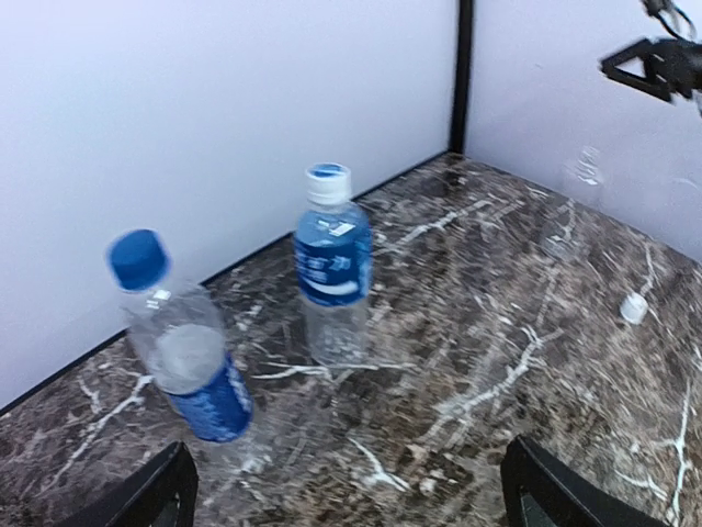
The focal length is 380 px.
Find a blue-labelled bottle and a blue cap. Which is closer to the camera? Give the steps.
Blue-labelled bottle: pixel (332, 235), depth ~ 29.0 cm
Blue cap: pixel (137, 257), depth ~ 16.5 cm
Compare the depths: 16.5 < 29.0
Closer to the camera: blue cap
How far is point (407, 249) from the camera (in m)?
0.537
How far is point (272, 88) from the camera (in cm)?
47.0
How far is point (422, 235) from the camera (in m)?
0.562
